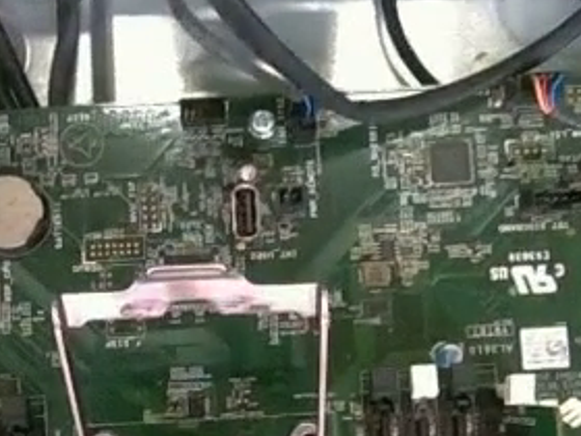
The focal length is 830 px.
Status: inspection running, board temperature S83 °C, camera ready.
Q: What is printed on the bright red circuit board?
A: The circuit board is green, not red, and it has white markings printed on it.
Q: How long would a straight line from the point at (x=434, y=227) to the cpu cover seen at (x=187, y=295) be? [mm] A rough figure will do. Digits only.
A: 71
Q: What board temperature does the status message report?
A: The status message reports a board temperature of S83 °C.
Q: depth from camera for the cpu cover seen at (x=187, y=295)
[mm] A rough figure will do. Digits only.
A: 223
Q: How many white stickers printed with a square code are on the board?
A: Just one.
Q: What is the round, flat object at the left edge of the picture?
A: It looks like a coin cell battery.
